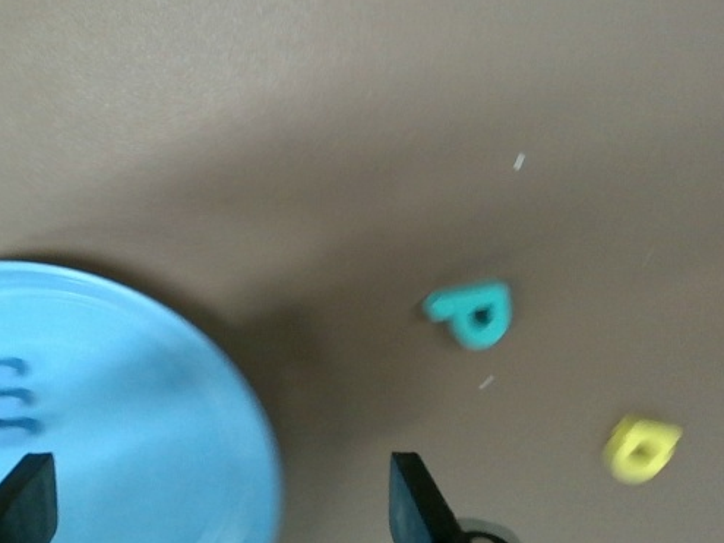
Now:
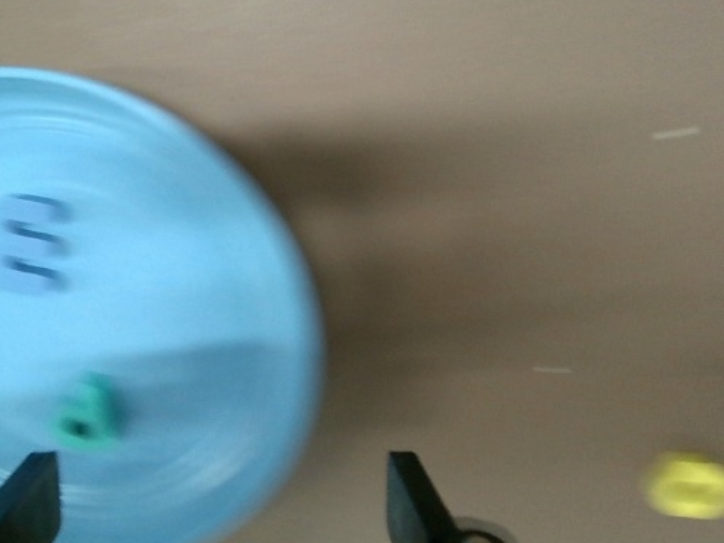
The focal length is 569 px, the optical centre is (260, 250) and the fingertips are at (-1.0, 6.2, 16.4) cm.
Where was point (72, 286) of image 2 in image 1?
[49, 428]
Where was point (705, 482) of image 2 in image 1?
[658, 440]
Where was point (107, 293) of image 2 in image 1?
[81, 425]
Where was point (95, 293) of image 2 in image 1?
[71, 428]
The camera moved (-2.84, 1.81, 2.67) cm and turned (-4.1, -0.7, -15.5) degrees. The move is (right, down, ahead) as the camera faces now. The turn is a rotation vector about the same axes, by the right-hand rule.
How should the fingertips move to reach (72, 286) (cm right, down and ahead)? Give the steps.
Same point in image 1: (49, 428)
Lens distortion: small
With the camera's turn undone = (49, 428) rotated by (4.1, 0.7, 15.5) degrees = (26, 324)
Parallax in x = 26 - 72 = -46 px
Pixels from centre = 26 - 260 = -234 px
Depth = (focal length * move right - pixels from centre * move ahead) / parallax = (569 * (-2.84) - (-234) * 2.67) / (-46) = (-1615.96 - (-624.78)) / (-46) = -991.18 / (-46) = 21.5 cm
Right of the camera = (x - centre x) * depth / focal length = (72 - 260) * 21.5 / 569 = -7.1 cm
Down from the camera = (y - centre y) * depth / focal length = (286 - 250) * 21.5 / 569 = 1.4 cm
From the fingertips = (right, down, depth) - fingertips = (-7.1, 1.4, 21.5) - (-1.0, 6.2, 16.4) = (-6.1, -4.8, 5.1) cm
If I closed now, would that point be between the fingertips? no
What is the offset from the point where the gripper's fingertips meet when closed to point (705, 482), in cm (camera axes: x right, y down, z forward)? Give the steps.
Same point in image 1: (658, 440)
Lens distortion: small
With the camera's turn undone = (658, 440) rotated by (4.1, 0.7, 15.5) degrees = (598, 495)
Parallax in x = 598 - 705 = -107 px
Pixels from centre = 598 - 260 = 338 px
Depth = (focal length * move right - pixels from centre * move ahead) / parallax = (569 * (-2.84) - 338 * 2.67) / (-107) = (-1615.96 - 902.46) / (-107) = -2518.42 / (-107) = 23.5 cm
Right of the camera ≈ 18.6 cm
Down from the camera ≈ 9.7 cm
From the fingertips = (right, down, depth) - fingertips = (18.6, 9.7, 23.5) - (-1.0, 6.2, 16.4) = (19.6, 3.5, 7.1) cm
If I closed now, would that point be between the fingertips? no
